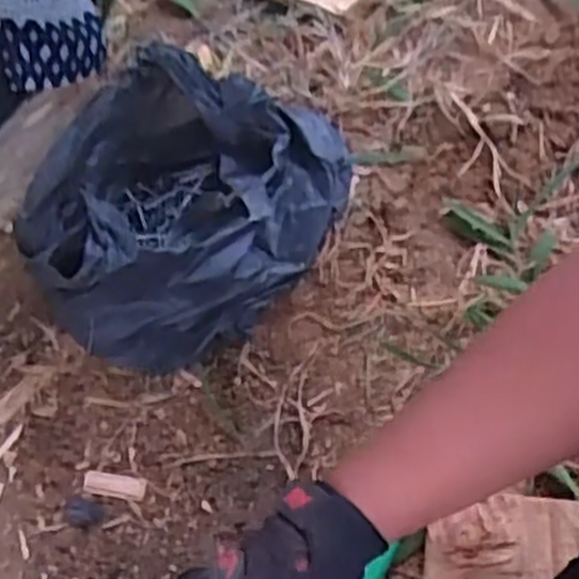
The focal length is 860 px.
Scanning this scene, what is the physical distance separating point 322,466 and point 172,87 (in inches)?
13.80

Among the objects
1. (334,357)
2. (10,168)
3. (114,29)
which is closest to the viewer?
(334,357)

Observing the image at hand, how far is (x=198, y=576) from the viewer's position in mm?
454

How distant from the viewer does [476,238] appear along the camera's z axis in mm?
742

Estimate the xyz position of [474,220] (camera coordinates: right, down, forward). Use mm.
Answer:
(160, -58, 743)

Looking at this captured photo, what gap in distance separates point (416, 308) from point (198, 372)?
0.20 metres

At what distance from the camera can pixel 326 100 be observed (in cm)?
80.9

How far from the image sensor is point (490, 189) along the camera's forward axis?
2.460 feet

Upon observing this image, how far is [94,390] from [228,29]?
1.313 ft

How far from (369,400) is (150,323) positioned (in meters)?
0.19

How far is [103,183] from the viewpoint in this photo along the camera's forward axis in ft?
2.62

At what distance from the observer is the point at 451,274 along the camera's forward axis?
29.02 inches

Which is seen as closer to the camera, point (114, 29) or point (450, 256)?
point (450, 256)

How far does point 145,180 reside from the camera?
2.671 feet

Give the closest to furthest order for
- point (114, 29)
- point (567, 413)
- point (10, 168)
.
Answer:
point (567, 413)
point (10, 168)
point (114, 29)

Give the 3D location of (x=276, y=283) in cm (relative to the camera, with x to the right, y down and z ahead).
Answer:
(-1.0, -0.3, 72.8)

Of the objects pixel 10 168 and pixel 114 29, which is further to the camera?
pixel 114 29

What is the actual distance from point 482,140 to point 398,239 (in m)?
0.12

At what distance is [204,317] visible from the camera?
0.71 metres

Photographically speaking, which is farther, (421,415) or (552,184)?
(552,184)

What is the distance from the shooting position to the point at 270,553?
0.45 metres

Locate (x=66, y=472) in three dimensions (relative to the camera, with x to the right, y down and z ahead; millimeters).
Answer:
(-182, 151, 706)

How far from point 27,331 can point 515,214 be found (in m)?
0.44
